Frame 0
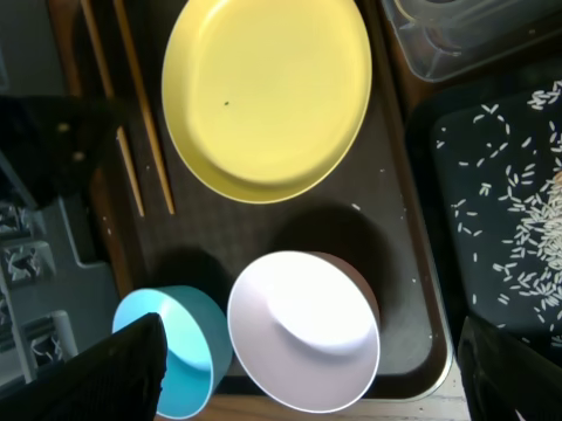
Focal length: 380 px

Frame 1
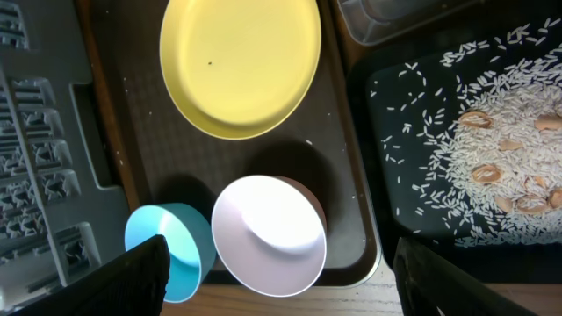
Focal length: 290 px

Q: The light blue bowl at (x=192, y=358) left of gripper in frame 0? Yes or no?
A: Yes.
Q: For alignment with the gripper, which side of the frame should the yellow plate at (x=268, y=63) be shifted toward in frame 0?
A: right
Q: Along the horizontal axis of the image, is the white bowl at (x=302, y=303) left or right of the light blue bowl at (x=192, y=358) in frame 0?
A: right
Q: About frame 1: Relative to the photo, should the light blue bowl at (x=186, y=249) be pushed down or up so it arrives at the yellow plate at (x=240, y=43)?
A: up
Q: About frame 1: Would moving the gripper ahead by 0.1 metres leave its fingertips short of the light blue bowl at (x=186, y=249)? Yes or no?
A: Yes.
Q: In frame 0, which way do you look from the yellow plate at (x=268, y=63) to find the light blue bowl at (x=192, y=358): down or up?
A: down
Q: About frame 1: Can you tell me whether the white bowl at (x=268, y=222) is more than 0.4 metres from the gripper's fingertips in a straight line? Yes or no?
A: No.
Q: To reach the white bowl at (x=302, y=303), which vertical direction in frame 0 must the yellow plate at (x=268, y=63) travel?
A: down
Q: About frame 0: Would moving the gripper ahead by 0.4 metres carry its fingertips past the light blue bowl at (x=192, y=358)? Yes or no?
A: Yes.
